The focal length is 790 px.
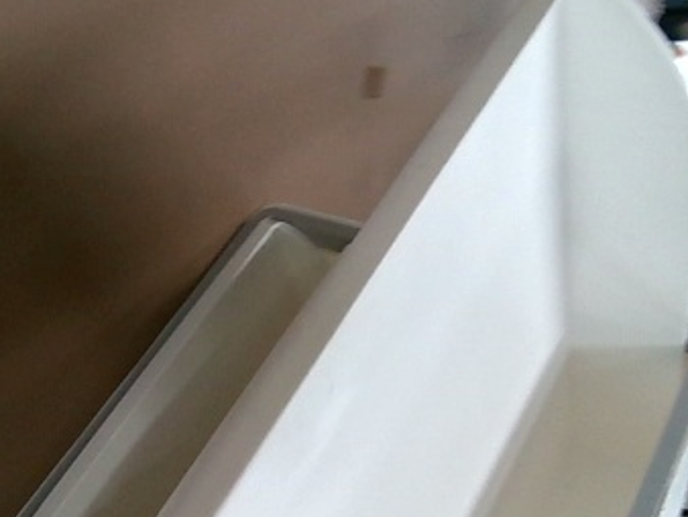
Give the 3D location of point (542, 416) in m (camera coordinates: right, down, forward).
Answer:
(0.100, 0.081, 0.408)

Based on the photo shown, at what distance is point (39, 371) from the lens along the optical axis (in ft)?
1.29

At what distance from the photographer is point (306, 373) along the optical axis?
7.73 inches

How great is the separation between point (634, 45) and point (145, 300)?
0.29 metres

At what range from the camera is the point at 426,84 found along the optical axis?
0.72 metres

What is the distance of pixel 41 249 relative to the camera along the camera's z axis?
0.38m

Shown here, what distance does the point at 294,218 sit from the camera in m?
0.52

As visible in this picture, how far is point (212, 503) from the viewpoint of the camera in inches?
6.98

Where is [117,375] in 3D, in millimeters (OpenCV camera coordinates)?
(-133, 69, 449)

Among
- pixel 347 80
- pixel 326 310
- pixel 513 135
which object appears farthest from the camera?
pixel 347 80

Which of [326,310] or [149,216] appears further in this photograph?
[149,216]

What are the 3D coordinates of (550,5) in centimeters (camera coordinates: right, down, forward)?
(7.1, -8.7, 28.8)

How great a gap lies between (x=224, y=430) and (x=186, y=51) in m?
0.30

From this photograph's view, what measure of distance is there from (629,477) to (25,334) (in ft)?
0.98

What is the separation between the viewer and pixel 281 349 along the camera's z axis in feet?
0.67

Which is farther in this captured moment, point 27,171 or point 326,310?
point 27,171

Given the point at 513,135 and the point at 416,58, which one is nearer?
the point at 513,135

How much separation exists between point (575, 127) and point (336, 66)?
0.27 m

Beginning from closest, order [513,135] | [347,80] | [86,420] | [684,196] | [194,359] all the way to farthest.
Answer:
[513,135]
[684,196]
[86,420]
[194,359]
[347,80]

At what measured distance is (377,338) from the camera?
9.10 inches

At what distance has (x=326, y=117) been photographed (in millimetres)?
582

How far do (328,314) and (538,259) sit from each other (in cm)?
17.3

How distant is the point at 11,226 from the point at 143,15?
0.13m
